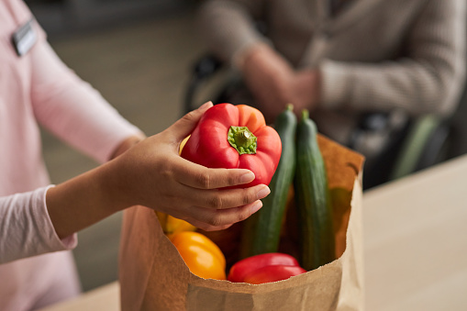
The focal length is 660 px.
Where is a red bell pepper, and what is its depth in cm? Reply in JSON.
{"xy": [235, 141], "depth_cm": 68.7}
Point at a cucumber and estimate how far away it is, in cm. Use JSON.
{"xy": [312, 198], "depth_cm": 79.5}
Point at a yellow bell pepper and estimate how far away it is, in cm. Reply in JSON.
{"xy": [200, 255], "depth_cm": 73.1}
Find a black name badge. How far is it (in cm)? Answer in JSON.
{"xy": [24, 38], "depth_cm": 92.3}
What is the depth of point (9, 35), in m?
0.909
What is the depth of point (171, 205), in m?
0.673
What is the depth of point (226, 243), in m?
0.805
